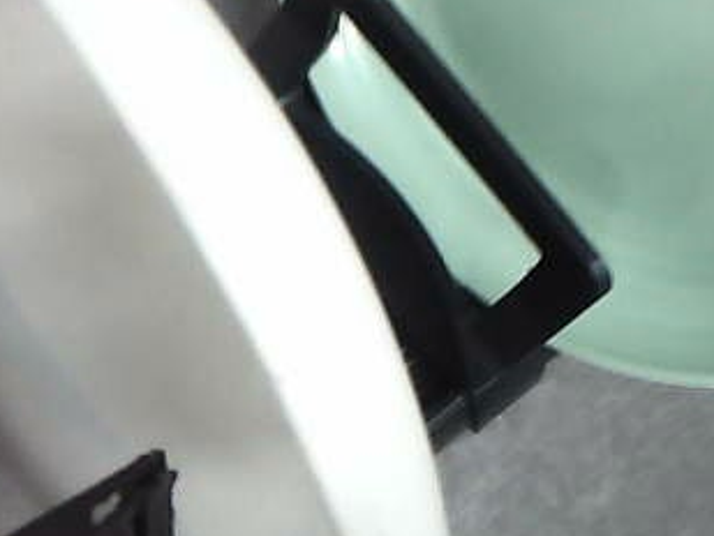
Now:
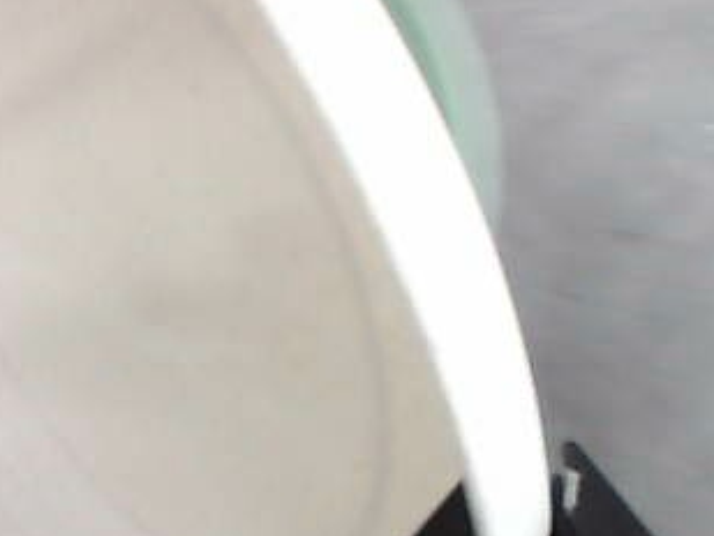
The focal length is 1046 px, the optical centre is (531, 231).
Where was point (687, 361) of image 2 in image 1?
out of view
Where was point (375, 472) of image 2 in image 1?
moved
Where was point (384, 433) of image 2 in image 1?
moved
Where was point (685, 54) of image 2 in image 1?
out of view
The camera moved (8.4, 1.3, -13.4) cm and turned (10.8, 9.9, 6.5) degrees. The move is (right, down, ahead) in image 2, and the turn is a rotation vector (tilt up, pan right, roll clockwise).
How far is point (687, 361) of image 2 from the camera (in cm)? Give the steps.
Match in image 1: out of view, so can't triangulate
Depth by eye ~ 51.3 cm
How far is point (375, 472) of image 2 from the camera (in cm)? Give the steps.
Match in image 1: it moved, so can't triangulate
Depth by eye ~ 14.0 cm
